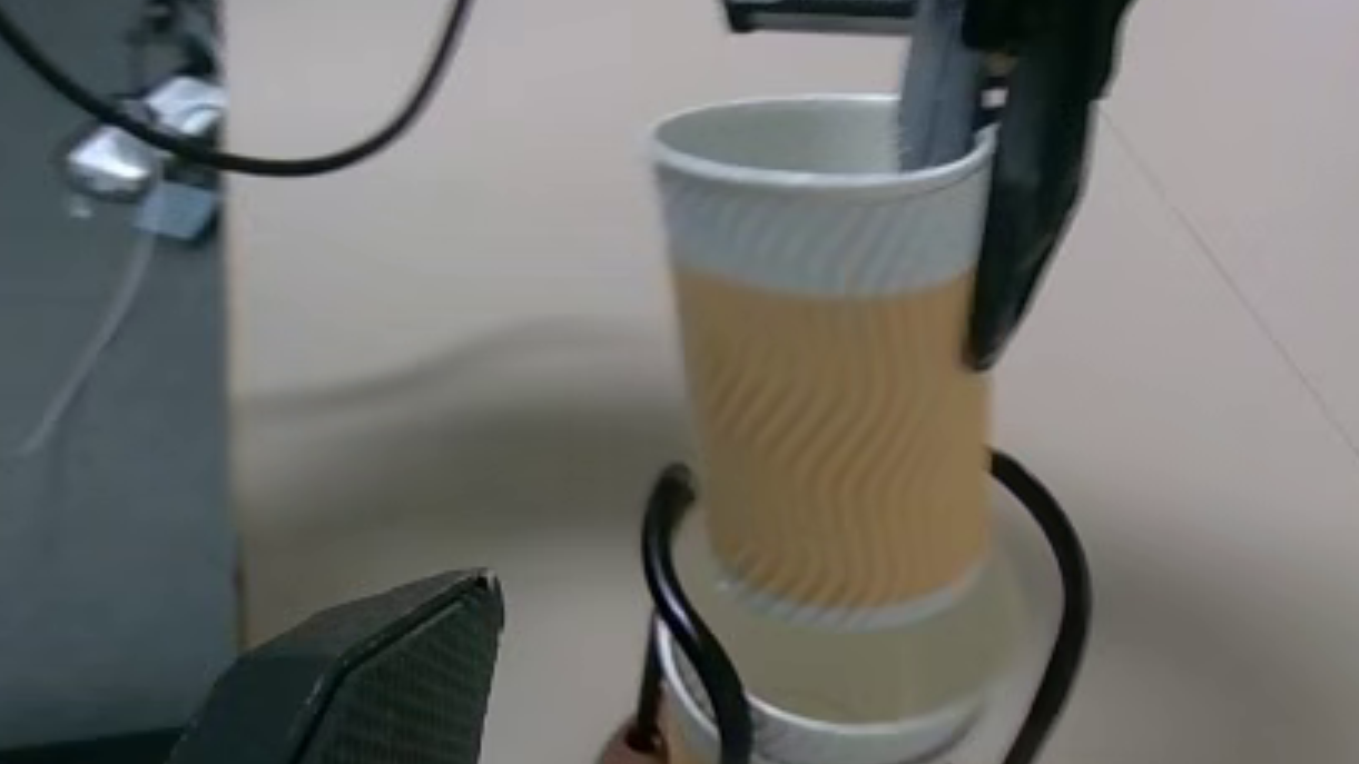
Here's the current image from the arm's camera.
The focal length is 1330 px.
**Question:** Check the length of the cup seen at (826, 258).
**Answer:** Around 3.9 inches.

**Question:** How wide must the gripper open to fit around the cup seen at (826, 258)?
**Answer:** Around 1.9 inches.

